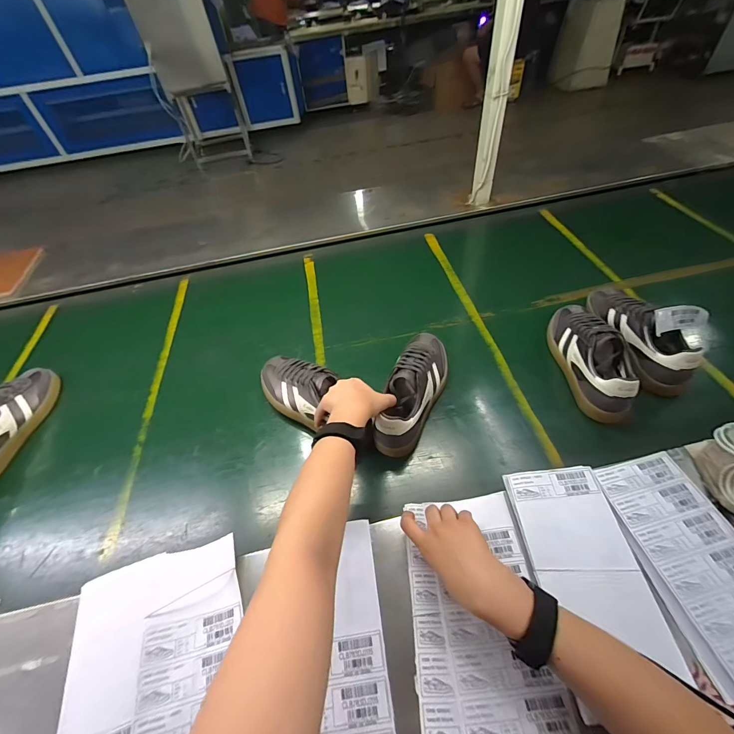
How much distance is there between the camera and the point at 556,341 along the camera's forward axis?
2.260ft

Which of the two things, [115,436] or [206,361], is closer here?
[115,436]

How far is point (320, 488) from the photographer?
34.9 cm

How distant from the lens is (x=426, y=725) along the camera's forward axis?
0.362 meters

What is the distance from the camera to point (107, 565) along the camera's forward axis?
0.524 meters

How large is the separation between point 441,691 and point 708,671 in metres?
0.283

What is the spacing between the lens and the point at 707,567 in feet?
1.380

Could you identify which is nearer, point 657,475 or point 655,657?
point 655,657

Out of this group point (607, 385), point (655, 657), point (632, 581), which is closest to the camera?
point (655, 657)

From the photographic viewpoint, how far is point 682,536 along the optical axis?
44.6cm

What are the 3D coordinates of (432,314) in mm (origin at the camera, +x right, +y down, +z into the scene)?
(148, -120, 799)

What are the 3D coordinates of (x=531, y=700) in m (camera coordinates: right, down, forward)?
(0.169, 0.344, 0.370)

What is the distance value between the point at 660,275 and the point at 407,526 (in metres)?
1.247

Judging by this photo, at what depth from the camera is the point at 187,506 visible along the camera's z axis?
22.75 inches

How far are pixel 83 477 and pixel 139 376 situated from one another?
22.7 centimetres

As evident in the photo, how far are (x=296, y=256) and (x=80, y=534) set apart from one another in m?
0.760

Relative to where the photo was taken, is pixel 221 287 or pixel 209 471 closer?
pixel 209 471

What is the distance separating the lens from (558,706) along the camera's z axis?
1.202ft

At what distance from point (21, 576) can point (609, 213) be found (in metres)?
1.682

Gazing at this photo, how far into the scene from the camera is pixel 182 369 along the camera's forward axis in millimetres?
768

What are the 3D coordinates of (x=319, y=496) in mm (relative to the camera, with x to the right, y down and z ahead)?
(-46, 124, 343)

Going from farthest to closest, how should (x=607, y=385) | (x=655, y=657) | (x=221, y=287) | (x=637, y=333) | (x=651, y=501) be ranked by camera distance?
1. (x=221, y=287)
2. (x=637, y=333)
3. (x=607, y=385)
4. (x=651, y=501)
5. (x=655, y=657)

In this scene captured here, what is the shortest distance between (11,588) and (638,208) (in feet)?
5.506
